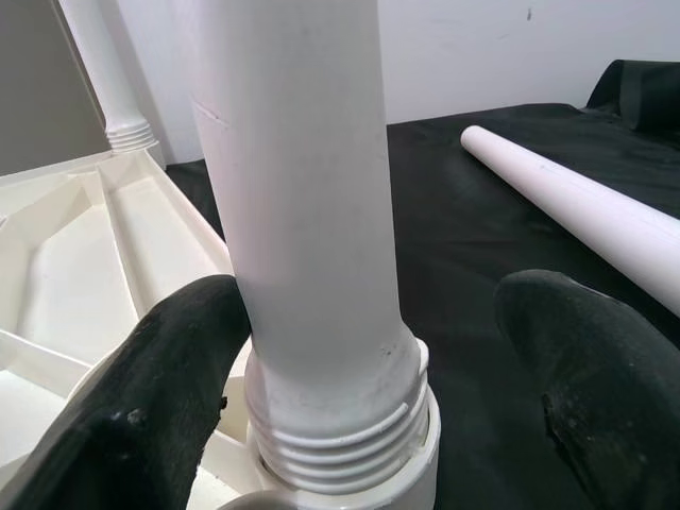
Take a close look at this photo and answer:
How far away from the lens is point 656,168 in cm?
33.2

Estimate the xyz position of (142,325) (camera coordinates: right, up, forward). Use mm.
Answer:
(-33, -13, 72)

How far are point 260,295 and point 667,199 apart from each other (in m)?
0.307

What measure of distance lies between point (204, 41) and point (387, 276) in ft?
0.177

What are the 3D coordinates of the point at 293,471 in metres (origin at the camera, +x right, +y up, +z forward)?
(-0.010, -0.048, 0.093)

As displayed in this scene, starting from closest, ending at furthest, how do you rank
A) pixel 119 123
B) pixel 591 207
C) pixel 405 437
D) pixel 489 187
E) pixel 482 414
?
pixel 405 437 → pixel 482 414 → pixel 591 207 → pixel 489 187 → pixel 119 123

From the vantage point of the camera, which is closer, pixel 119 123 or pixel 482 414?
pixel 482 414

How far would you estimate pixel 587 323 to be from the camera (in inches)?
2.77

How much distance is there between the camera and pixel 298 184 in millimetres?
71

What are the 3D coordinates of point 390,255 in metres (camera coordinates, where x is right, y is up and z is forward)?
(0.010, -0.001, 0.089)

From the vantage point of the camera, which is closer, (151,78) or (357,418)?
(357,418)

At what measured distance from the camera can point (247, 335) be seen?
0.091 metres

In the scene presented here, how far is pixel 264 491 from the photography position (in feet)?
0.328

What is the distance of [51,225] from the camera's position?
1.186 ft

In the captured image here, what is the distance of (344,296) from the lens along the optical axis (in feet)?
0.270

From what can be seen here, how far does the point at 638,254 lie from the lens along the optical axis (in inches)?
7.85

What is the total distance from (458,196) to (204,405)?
0.302 m

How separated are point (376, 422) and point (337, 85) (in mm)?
66

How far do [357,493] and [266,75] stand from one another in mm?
84

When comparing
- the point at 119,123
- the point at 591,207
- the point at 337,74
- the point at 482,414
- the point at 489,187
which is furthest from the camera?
the point at 119,123

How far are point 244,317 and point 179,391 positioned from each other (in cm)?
2.6

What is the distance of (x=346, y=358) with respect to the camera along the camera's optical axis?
0.087 meters
